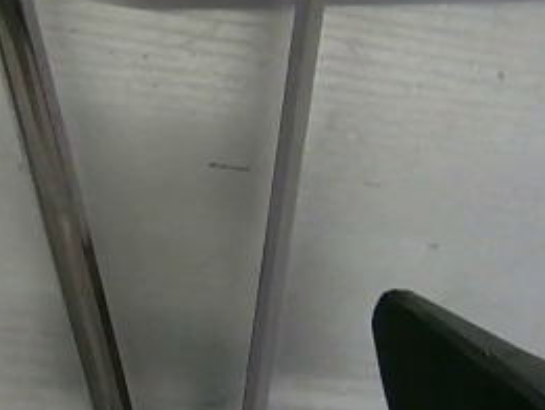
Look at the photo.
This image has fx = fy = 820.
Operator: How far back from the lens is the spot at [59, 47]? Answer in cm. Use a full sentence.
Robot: From where the picture was taken, the spot at [59, 47] is about 18.7cm away.
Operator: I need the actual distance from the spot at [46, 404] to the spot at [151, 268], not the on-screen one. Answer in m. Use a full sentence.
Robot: The spot at [46, 404] and the spot at [151, 268] are 0.042m apart.
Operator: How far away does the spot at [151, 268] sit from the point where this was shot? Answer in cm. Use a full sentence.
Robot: The z-distance from the camera to the spot at [151, 268] is 19.5cm.
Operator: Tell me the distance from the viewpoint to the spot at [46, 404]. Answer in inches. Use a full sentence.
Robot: In camera coordinates, the spot at [46, 404] has a depth of 7.7in.
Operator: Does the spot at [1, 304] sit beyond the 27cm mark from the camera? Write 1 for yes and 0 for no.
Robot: 0
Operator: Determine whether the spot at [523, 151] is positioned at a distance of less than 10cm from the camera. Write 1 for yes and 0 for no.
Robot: 0
